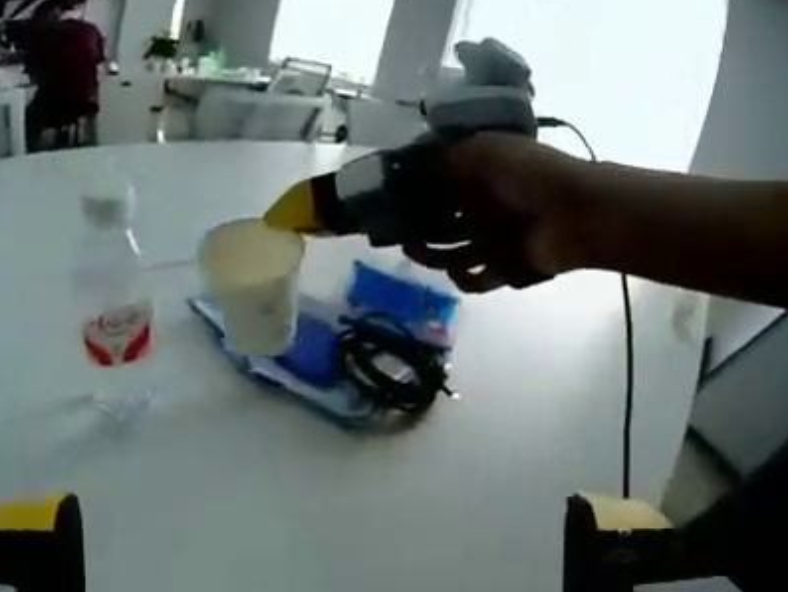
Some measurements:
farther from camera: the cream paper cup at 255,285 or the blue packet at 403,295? The blue packet.
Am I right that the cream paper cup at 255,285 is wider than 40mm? yes
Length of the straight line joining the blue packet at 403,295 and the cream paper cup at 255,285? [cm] Somewhere around 24.9cm.
